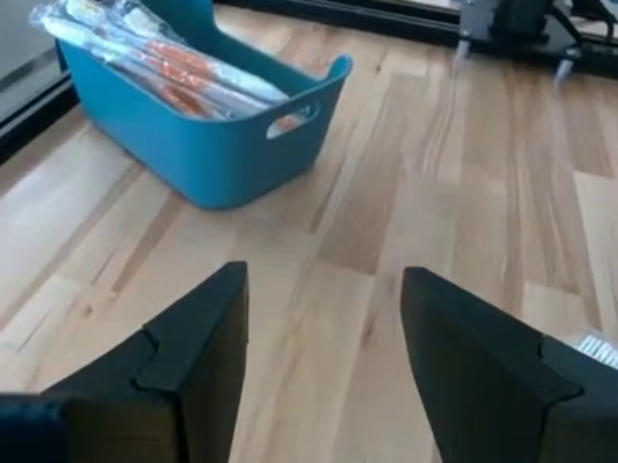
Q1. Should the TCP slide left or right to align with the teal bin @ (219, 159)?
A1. Left.

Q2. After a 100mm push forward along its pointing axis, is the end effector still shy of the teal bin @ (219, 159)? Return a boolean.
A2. True

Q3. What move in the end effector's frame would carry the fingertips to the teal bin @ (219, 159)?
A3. Left 47mm, then down 28mm, then forward 213mm.

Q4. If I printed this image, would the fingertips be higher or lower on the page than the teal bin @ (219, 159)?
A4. Lower.

